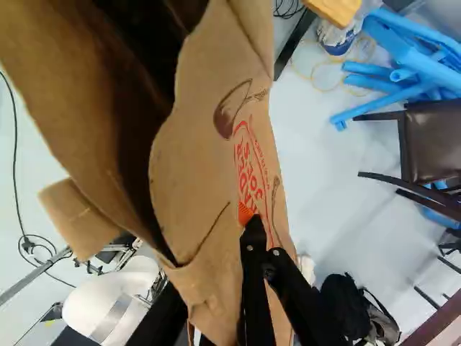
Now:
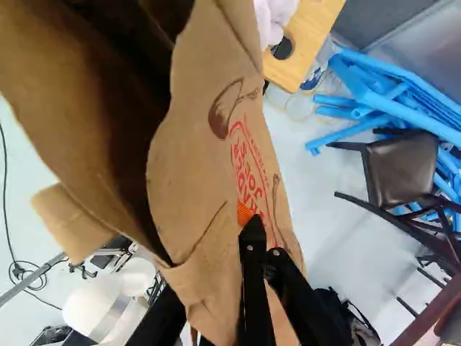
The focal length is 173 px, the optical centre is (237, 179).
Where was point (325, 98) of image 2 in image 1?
[355, 66]
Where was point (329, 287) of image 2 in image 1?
[345, 273]
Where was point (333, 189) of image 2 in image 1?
[357, 168]
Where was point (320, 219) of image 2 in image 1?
[341, 200]
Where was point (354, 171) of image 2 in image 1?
[380, 149]
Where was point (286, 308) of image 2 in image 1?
on the gripper
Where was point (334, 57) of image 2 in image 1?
[368, 18]
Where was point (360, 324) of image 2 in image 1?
[377, 311]
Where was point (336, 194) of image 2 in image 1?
[359, 173]
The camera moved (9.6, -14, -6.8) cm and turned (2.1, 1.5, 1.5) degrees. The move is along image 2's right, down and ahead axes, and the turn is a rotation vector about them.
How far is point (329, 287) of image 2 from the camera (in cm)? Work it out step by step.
Match in image 1: (345, 273)
Lens distortion: small
Without the rotation = (345, 273) rotated by (-2.1, -1.5, -1.5) degrees = (343, 277)
Disparity in x = 343 - 329 = 14 px
Pixels from centre = 343 - 237 = 106 px
Depth = (focal length * move right - pixels from centre * move ahead) / disparity = (173 * 9.6 - 106 * (-6.8)) / 14 = (1660.8 - (-720.8)) / 14 = 2381.6 / 14 = 170.1 cm
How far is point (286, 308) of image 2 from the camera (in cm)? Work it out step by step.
Match in image 1: it moves with the camera, so can't triangulate
Depth ≈ 10.6 cm
